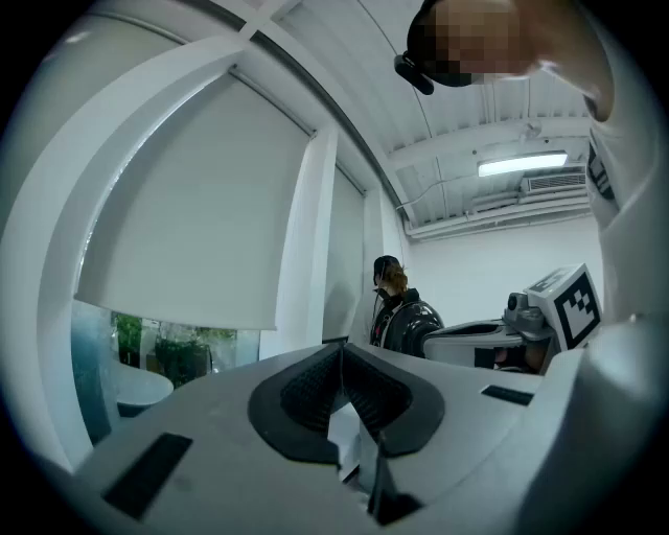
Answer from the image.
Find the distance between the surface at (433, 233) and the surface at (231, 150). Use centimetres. 312.2cm
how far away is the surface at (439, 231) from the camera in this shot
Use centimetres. 259.4cm
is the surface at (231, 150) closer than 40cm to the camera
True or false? False
